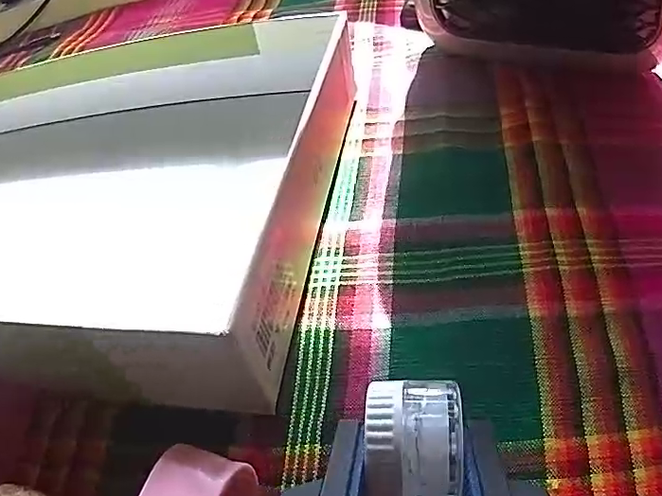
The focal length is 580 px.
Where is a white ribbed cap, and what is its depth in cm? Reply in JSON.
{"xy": [416, 448], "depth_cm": 10.8}
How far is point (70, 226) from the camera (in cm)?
19.4
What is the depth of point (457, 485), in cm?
11.0
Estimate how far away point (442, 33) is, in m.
0.229
